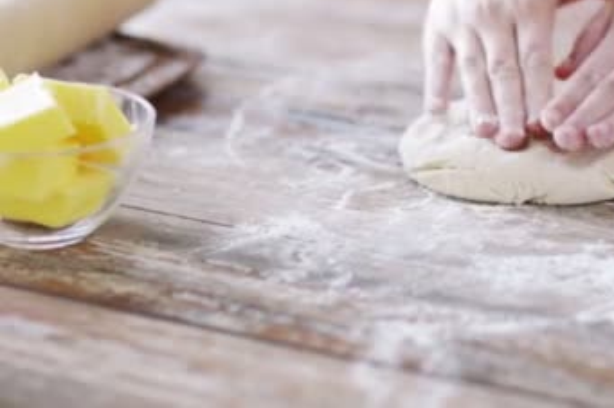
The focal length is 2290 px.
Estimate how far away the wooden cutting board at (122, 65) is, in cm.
174.7
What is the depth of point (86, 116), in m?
1.437
